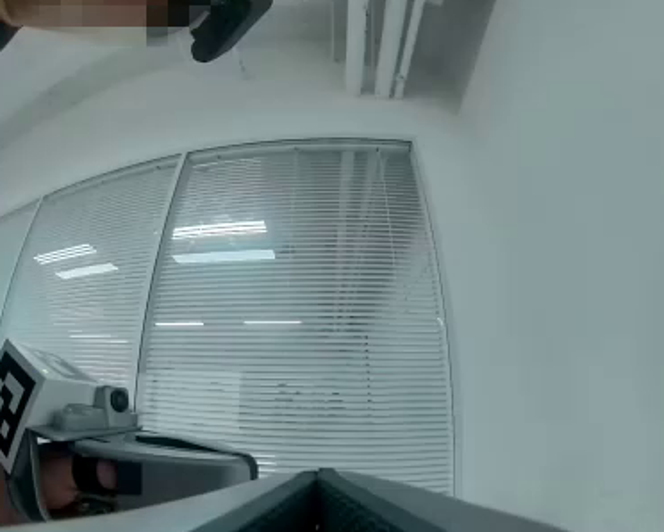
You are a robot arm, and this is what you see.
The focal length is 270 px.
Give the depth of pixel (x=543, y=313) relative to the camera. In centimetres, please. 76.9 centimetres
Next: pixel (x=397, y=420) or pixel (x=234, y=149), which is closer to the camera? Pixel (x=397, y=420)
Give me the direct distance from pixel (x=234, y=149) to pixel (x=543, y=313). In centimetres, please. 146.8 centimetres
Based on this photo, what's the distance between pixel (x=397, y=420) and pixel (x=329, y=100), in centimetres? 157.4 centimetres
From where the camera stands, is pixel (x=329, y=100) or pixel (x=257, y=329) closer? Pixel (x=257, y=329)
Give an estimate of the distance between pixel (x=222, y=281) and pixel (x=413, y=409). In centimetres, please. 82.6 centimetres
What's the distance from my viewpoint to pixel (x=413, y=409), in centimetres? 77.6 centimetres
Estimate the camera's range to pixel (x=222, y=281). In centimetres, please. 98.4 centimetres
